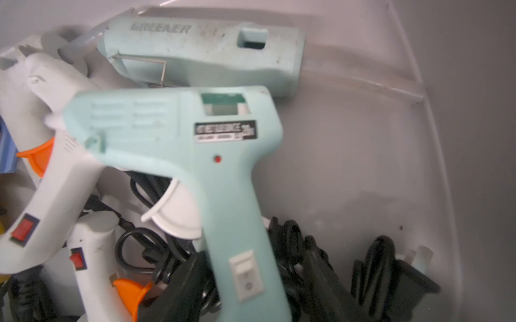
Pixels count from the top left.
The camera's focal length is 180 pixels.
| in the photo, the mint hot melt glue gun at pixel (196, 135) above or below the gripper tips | above |
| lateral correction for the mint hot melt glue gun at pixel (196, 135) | left |
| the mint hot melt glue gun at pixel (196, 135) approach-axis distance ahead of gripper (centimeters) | 1.5 |
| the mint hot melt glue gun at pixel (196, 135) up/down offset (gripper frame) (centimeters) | 6.0 up |
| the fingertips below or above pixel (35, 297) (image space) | above |
